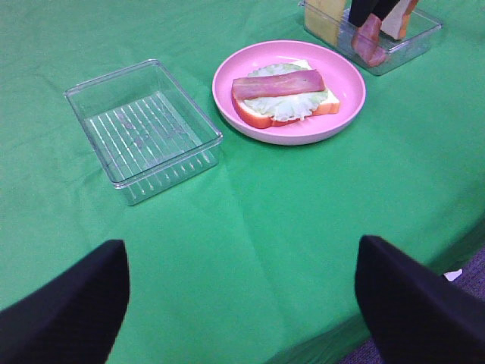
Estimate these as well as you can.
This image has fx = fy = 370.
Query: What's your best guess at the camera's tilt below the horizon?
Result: 52°
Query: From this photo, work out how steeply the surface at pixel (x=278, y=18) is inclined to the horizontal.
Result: 0°
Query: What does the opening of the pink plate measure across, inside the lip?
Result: 7.9 inches
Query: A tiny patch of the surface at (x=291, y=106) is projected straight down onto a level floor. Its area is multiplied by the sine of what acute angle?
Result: 81°
